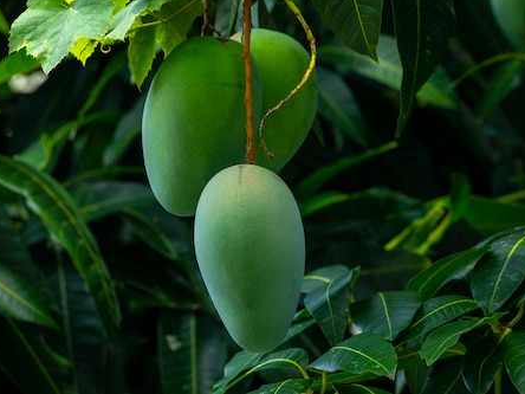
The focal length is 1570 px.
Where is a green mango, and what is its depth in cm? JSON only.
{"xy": [251, 252], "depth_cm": 100.2}
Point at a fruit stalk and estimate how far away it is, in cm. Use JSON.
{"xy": [248, 59], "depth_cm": 104.4}
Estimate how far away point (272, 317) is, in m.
1.013
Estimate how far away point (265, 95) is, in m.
1.111
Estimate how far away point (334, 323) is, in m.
1.287
